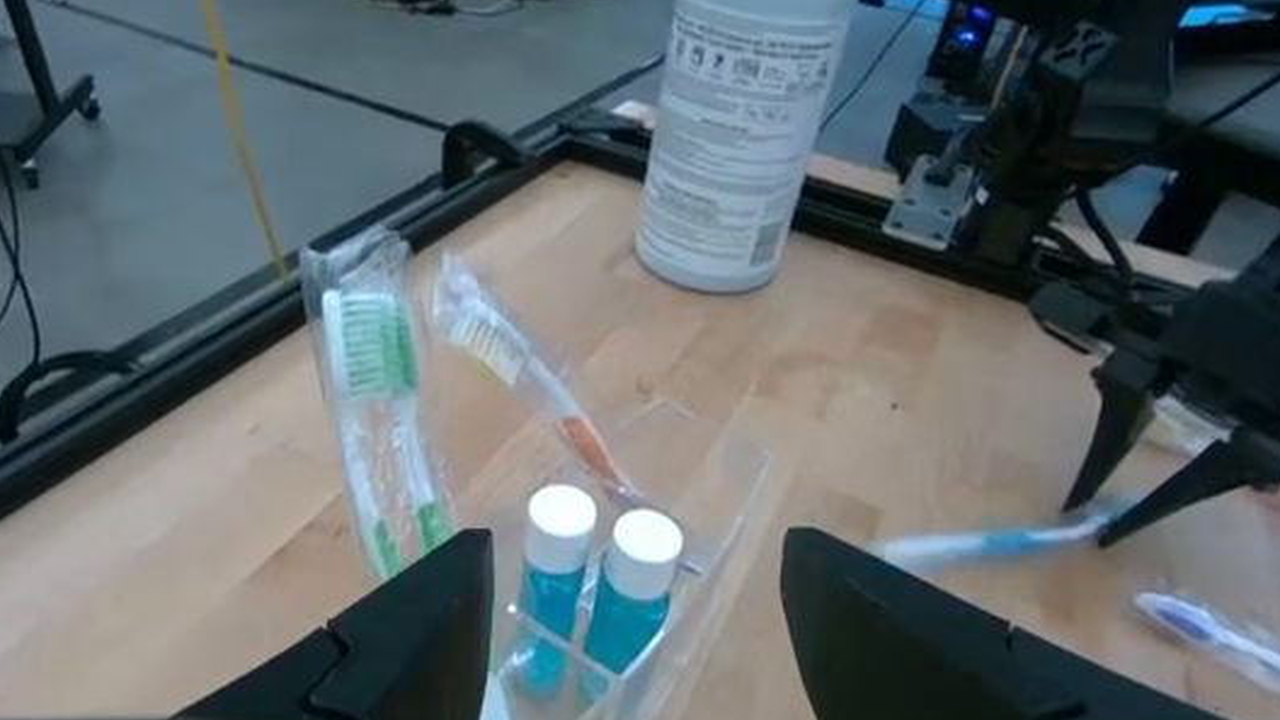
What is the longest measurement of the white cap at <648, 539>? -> 1.1 inches
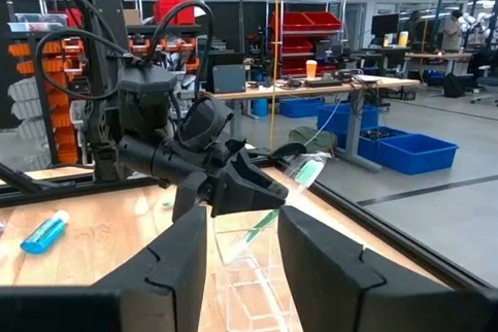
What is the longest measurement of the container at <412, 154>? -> 24.5 inches
